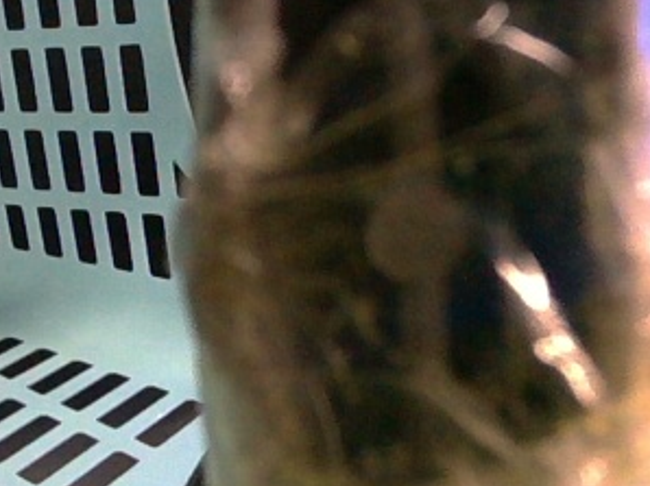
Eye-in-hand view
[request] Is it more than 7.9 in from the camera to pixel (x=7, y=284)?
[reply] yes
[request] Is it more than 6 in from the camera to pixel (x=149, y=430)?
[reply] yes
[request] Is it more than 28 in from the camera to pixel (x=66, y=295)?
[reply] no
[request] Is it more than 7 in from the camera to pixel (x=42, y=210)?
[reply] yes
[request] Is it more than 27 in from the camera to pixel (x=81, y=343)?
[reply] no
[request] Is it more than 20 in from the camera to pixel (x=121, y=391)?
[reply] no
